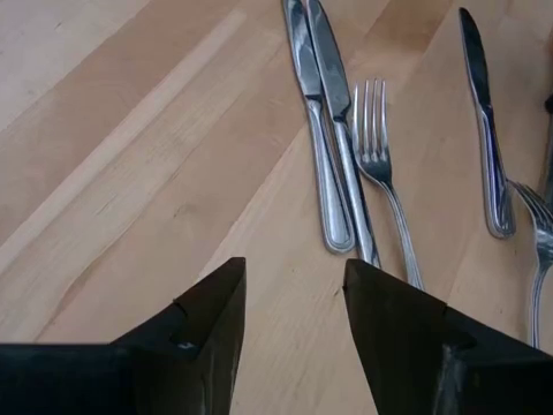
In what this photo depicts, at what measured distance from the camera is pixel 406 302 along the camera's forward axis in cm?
7.6

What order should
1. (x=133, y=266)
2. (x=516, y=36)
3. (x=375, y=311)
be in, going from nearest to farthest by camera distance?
1. (x=375, y=311)
2. (x=133, y=266)
3. (x=516, y=36)

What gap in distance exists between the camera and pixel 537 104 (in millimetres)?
333

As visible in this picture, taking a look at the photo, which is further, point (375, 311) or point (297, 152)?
point (297, 152)

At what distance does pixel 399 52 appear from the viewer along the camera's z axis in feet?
1.021

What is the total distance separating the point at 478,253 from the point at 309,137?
141 mm

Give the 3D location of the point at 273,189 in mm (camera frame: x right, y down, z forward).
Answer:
(-2, -11, 239)

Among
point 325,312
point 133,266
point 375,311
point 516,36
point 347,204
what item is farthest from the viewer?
point 516,36

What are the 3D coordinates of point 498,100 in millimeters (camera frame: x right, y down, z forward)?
(183, -88, 322)

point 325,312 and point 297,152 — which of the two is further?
point 297,152

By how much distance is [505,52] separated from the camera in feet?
1.133

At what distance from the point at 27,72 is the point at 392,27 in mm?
278

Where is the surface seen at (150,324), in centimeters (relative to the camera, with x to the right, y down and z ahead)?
(-2.3, 2.1, 6.6)

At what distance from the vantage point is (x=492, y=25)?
35.4 cm

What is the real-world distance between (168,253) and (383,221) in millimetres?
140

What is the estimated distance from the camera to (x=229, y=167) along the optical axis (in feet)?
0.773

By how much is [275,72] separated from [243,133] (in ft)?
0.192

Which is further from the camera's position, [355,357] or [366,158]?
[366,158]

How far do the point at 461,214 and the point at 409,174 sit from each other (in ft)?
0.151

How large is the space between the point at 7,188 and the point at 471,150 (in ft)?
1.035

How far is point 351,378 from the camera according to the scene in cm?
21.2

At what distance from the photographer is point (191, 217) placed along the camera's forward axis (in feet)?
0.715

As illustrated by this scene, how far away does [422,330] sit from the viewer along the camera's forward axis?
0.213 ft
